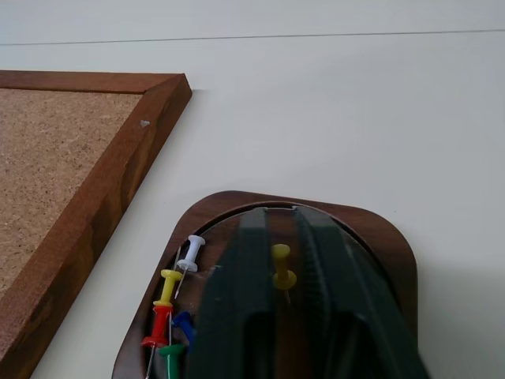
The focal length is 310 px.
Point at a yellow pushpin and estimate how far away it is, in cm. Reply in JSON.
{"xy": [282, 266], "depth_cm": 10.0}
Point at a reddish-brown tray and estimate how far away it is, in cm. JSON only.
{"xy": [379, 228], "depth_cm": 11.7}
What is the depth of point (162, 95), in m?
0.180
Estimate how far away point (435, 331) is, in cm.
10.3
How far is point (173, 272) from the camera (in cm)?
11.9
